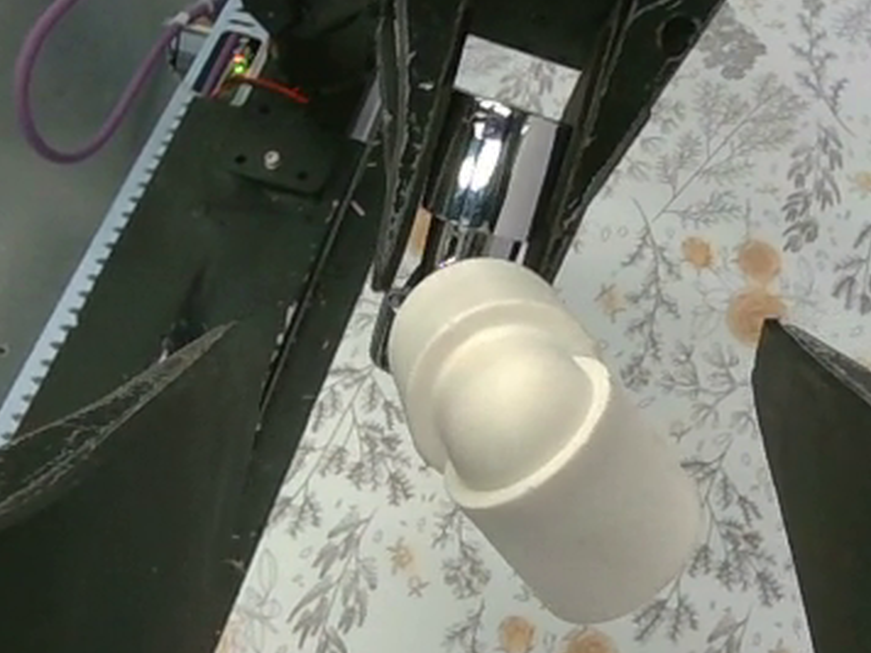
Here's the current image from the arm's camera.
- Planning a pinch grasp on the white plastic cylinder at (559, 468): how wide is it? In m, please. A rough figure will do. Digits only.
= 0.03
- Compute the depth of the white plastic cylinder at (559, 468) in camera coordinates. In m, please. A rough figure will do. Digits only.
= 0.14
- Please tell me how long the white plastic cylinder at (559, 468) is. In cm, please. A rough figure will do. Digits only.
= 7
